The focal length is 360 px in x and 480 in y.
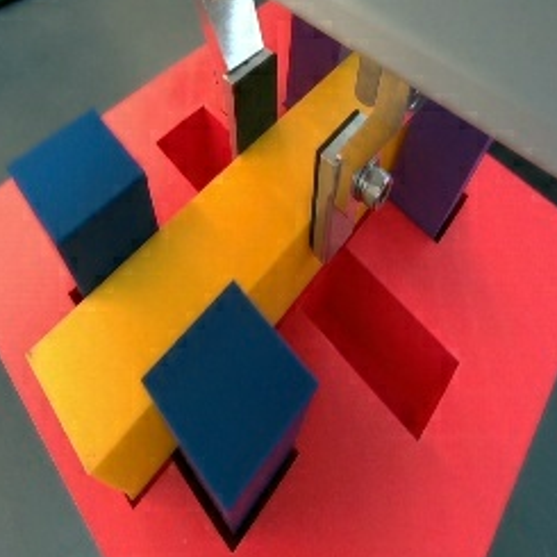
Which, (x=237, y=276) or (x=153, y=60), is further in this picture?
(x=153, y=60)

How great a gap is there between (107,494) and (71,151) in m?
0.086

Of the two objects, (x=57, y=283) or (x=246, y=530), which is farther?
(x=57, y=283)

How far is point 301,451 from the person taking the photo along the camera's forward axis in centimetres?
12.9

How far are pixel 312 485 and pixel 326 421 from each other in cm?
1.8

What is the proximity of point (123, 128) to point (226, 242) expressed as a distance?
0.349 feet

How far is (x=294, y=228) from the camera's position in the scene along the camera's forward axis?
4.95 inches

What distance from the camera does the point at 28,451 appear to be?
171 millimetres

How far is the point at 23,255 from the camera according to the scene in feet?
0.501

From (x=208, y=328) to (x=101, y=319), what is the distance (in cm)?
4.2

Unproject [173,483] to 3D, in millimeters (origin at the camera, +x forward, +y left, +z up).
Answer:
(121, 36, -53)

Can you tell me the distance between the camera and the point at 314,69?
0.576 feet

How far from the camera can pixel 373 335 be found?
0.600ft

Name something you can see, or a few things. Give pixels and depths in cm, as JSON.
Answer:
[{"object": "red board", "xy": [474, 305], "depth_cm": 16.1}]

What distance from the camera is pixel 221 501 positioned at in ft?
0.244

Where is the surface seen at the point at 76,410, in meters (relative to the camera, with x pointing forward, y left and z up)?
(0.096, 0.056, -0.027)

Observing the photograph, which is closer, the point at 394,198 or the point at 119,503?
the point at 119,503

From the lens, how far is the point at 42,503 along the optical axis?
16.3 cm
